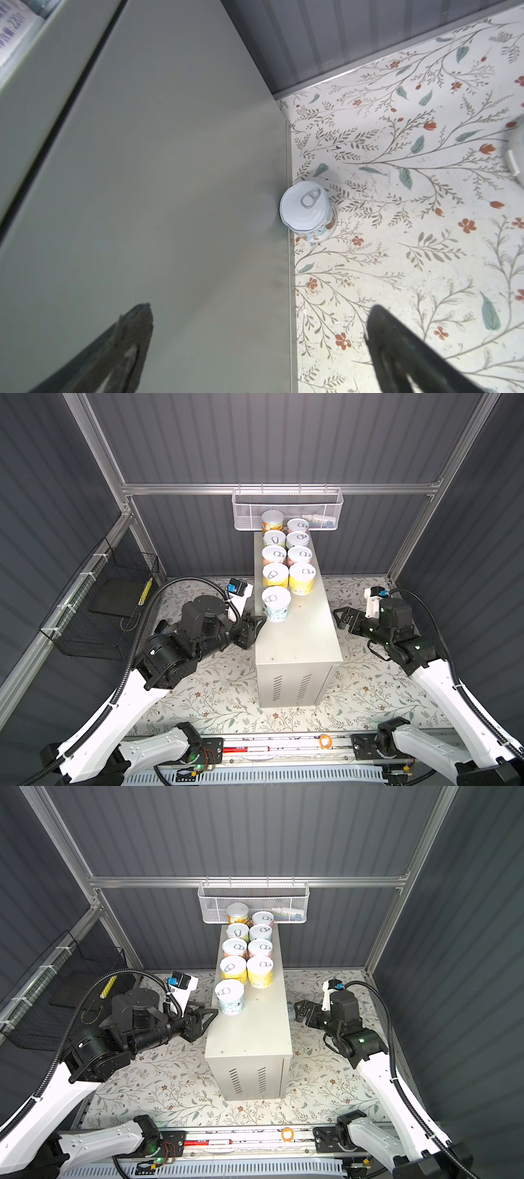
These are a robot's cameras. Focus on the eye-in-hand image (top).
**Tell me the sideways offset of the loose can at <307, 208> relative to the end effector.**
right 7.3 centimetres

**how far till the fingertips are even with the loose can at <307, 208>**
21.4 centimetres

